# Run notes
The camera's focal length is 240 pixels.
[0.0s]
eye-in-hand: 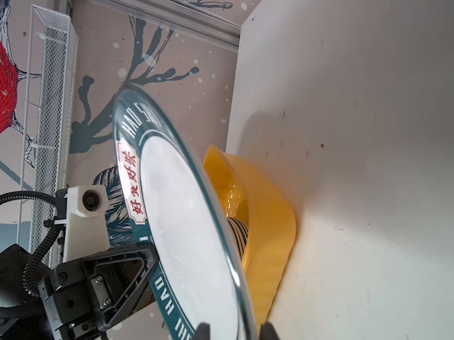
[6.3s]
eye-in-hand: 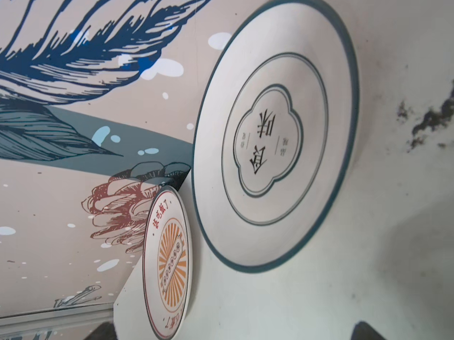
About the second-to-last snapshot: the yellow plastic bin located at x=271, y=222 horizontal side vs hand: right
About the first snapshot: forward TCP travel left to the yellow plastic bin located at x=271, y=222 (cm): 16.0
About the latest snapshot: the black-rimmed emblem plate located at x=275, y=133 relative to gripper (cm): right by 3.2 / up by 4.7 / forward by 11.2
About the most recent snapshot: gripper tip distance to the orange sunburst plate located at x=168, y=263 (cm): 25.3
